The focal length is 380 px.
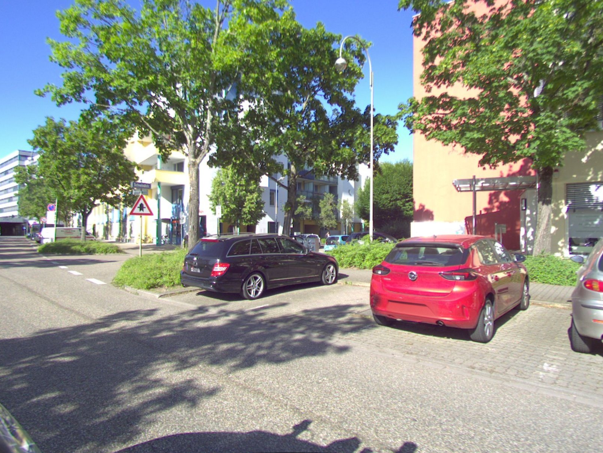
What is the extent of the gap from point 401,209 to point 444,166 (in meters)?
4.92

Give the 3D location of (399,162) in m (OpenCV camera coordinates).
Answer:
(7.40, -4.69, 28.49)

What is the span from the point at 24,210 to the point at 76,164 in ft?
217

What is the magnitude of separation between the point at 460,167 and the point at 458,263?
62.0ft

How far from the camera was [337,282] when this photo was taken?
10.6 m

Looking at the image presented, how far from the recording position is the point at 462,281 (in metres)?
4.98

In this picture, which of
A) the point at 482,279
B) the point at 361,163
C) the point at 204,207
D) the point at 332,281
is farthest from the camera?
the point at 204,207

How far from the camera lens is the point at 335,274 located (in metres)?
10.6

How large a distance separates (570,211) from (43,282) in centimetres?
1780

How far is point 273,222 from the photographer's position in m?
43.9

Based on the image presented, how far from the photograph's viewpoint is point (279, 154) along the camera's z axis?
18.5 meters

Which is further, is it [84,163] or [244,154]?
[84,163]

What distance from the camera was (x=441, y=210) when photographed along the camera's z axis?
22.8m

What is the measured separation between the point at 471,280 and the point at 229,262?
15.3 ft

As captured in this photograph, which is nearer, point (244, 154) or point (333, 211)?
point (244, 154)

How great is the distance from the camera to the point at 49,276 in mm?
12284

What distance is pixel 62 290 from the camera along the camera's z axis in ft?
31.1

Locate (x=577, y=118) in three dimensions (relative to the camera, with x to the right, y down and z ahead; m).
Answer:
(7.21, -2.73, 9.94)

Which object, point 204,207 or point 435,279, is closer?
point 435,279

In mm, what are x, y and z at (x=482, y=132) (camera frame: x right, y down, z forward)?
(5552, -2810, 11649)

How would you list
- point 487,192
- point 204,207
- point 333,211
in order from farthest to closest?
point 333,211 → point 204,207 → point 487,192

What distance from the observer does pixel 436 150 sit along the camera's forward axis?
23.1 metres

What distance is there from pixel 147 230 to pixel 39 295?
37.3 meters
